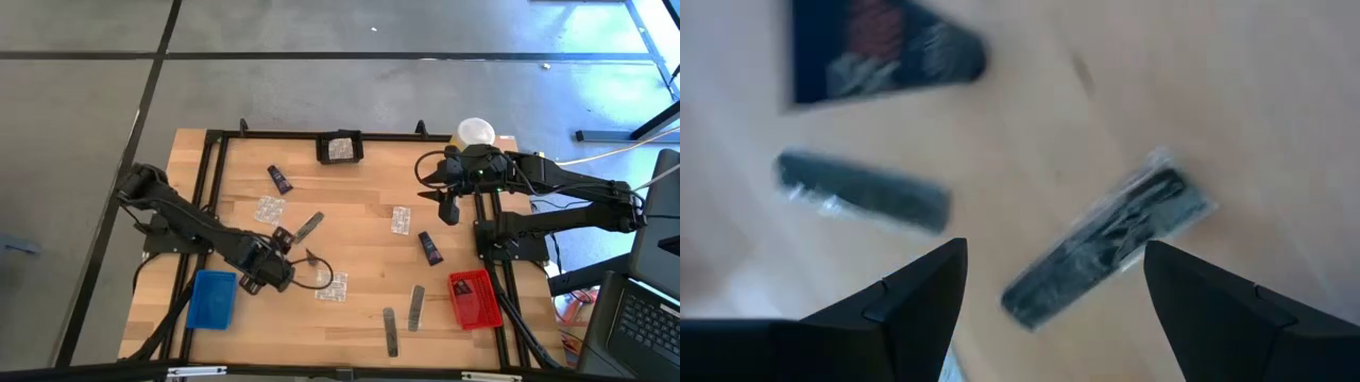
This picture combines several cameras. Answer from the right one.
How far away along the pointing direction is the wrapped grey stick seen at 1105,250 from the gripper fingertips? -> 6.4 centimeters more.
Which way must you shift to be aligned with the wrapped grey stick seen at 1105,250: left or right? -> For the wrapped grey stick seen at 1105,250, it's right.
